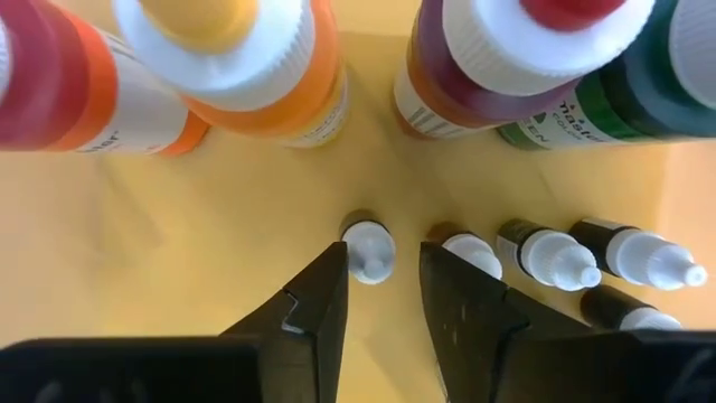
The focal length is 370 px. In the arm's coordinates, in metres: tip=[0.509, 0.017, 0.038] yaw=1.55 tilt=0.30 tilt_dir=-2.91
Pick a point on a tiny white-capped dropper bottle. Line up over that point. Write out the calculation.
Tiny white-capped dropper bottle: at (367, 246)
Spot straight below the gripper: (390, 254)
Gap right in the image ~ -0.007 m
Gap up in the image ~ 0.003 m
Image right, in the arm's axes = (cos(yaw), sin(yaw)) = (cos(1.55), sin(1.55)) = (0.021, 1.000)
Image up, in the arm's axes = (-sin(yaw), cos(yaw)) = (-1.000, 0.021)
Move = gap right * image right + gap up * image up = -0.007 * (0.021, 1.000) + 0.003 * (-1.000, 0.021) = (-0.003, -0.007) m
New position = tip + move = (0.509, 0.017) + (-0.003, -0.007) = (0.506, 0.010) m
Length of the move = sqrt((-0.003)**2 + (-0.007)**2) = 0.008 m
Lined up already (within 0.02 m)? 0.008 < 0.02, so yes
